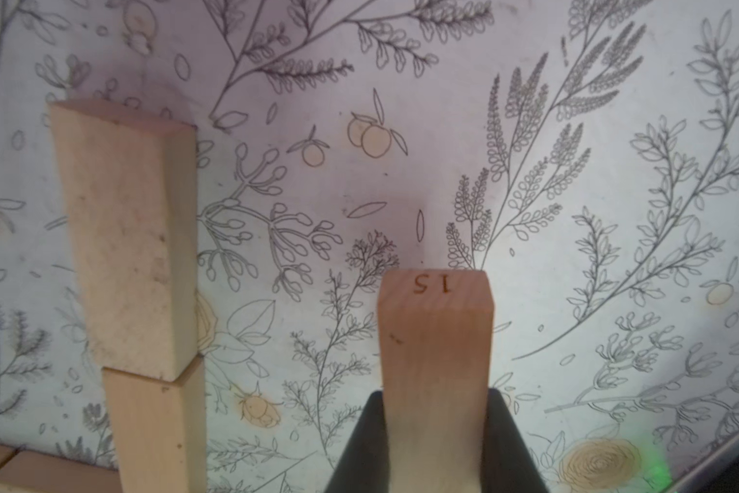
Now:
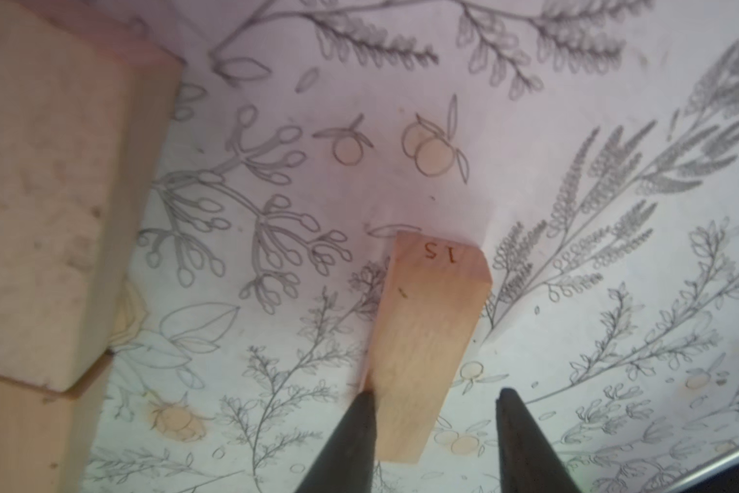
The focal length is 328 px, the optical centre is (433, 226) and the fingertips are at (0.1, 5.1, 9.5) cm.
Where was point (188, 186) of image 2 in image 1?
[219, 213]
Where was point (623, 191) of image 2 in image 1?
[544, 122]
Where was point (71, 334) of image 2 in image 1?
[167, 333]
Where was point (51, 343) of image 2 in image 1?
[157, 343]
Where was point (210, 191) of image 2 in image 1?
[233, 212]
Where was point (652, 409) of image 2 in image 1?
[681, 335]
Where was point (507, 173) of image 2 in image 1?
[437, 137]
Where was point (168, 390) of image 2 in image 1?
[245, 381]
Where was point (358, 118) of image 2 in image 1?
[313, 129]
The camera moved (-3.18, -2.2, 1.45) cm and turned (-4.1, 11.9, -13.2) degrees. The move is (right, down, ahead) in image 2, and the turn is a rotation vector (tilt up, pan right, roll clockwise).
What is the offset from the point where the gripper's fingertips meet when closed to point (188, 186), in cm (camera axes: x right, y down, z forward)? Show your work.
In image 1: (219, 213)
Lens distortion: small
Corrected for the turn = (219, 213) rotated by (4.1, -11.9, 13.2) degrees = (116, 118)
Disparity in x = 116 - 188 = -72 px
Pixels from centre = 116 - 433 = -317 px
Depth = (focal length × move right - pixels from centre × move ahead) / disparity = (328 × (-3.18) - (-317) × 1.45) / (-72) = (-1043.04 - (-459.65)) / (-72) = -583.39 / (-72) = 8.1 cm
Right of the camera = (x - centre x) × depth / focal length = (188 - 433) × 8.1 / 328 = -6.1 cm
Down from the camera = (y - centre y) × depth / focal length = (186 - 226) × 8.1 / 328 = -1.0 cm
From the fingertips = (right, down, depth) - fingertips = (-6.1, -1.0, 8.1) - (0.1, 5.1, 9.5) = (-6.2, -6.1, -1.4) cm
Would closing now pinch that exact spot? no
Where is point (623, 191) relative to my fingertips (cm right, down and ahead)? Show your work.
In image 1: (544, 122)
Lens distortion: small
Corrected for the turn = (544, 122) rotated by (4.1, -11.9, 13.2) degrees = (497, 122)
Disparity in x = 497 - 623 = -126 px
Pixels from centre = 497 - 433 = 64 px
Depth = (focal length × move right - pixels from centre × move ahead) / disparity = (328 × (-3.18) - 64 × 1.45) / (-126) = (-1043.04 - 92.8) / (-126) = -1135.84 / (-126) = 9.0 cm
Right of the camera = (x - centre x) × depth / focal length = (623 - 433) × 9.0 / 328 = 5.2 cm
Down from the camera = (y - centre y) × depth / focal length = (191 - 226) × 9.0 / 328 = -1.0 cm
From the fingertips = (right, down, depth) - fingertips = (5.2, -1.0, 9.0) - (0.1, 5.1, 9.5) = (5.1, -6.1, -0.5) cm
Would closing now pinch that exact spot? no
